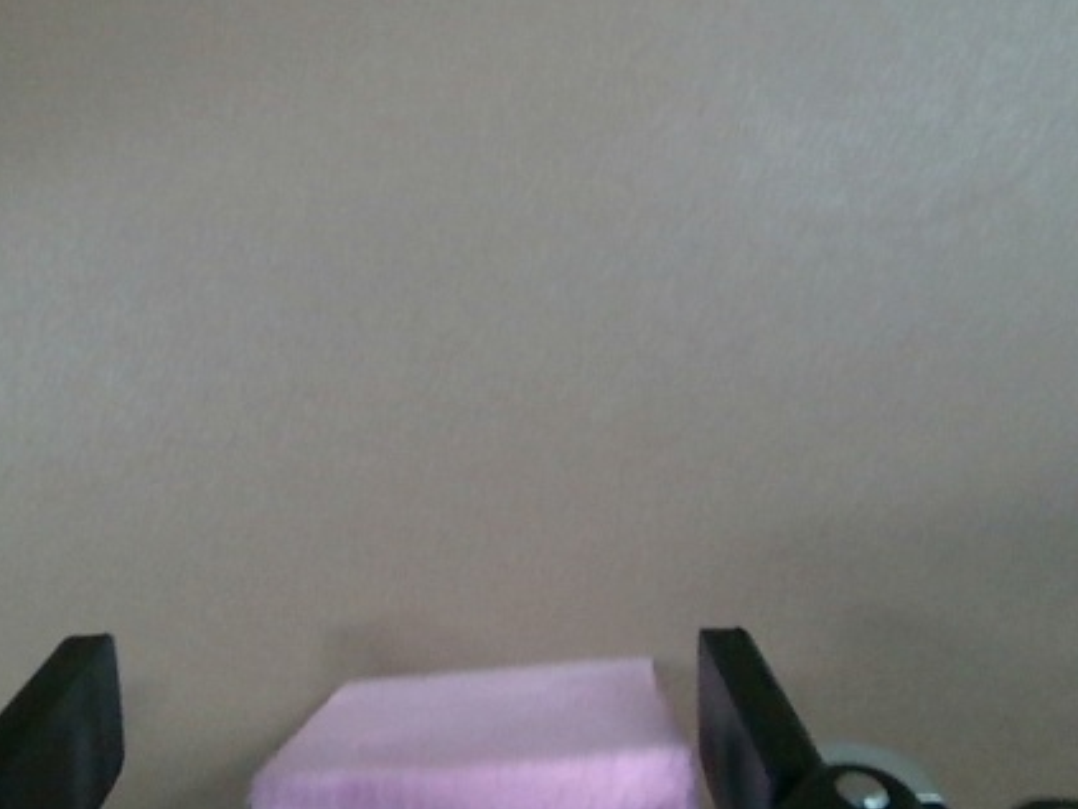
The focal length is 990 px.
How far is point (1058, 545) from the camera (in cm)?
18.8
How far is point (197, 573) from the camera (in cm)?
20.3
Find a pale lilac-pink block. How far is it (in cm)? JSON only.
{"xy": [535, 777], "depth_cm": 12.9}
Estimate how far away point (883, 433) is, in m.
0.194
